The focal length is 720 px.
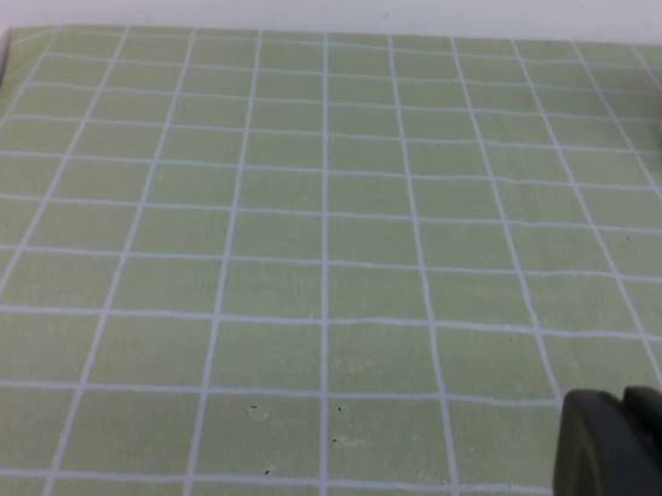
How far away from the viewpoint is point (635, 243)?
0.385 meters

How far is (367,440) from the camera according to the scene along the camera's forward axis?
281 millimetres

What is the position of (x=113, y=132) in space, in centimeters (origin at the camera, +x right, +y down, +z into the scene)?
(-13.0, -6.9, 43.7)

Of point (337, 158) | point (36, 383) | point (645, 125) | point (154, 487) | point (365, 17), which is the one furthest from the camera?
point (365, 17)

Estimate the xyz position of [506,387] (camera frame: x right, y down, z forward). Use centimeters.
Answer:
(7.4, 5.9, 30.5)

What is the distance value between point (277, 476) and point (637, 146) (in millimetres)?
325

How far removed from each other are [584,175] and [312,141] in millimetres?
164

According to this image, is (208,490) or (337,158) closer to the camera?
(208,490)

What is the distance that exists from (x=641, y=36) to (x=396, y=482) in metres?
0.476

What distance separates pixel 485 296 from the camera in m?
0.347

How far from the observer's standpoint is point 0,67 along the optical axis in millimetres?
517

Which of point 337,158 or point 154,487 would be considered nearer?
point 154,487

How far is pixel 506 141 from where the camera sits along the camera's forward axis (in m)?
0.457

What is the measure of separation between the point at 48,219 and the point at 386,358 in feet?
0.618

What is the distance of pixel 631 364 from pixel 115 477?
220mm

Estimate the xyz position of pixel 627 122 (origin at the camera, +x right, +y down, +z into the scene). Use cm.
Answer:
(19.7, -8.3, 48.5)

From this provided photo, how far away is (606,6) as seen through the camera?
22.78 inches

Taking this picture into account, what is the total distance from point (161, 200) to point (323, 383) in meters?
0.149

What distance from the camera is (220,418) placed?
0.285 meters

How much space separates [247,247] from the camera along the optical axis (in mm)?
364

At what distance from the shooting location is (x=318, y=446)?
0.911ft

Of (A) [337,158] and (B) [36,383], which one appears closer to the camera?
(B) [36,383]

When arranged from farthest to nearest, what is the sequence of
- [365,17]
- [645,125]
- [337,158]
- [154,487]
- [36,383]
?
[365,17] → [645,125] → [337,158] → [36,383] → [154,487]
